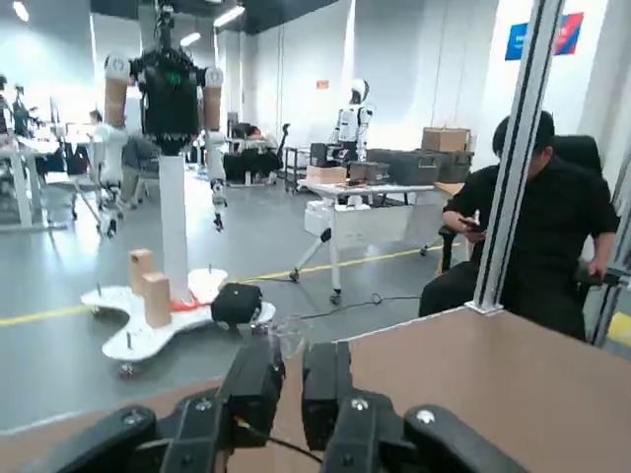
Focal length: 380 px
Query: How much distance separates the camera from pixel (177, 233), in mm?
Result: 1986 millimetres.
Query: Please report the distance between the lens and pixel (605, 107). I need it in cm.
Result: Approximately 302.9 centimetres.
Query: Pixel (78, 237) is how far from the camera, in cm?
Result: The camera is 348.2 centimetres from pixel (78, 237).
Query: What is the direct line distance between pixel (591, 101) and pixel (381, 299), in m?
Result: It comes to 2.291 metres.
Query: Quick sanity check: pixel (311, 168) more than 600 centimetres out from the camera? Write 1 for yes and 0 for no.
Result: 0
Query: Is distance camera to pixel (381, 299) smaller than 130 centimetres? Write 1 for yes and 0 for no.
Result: 0
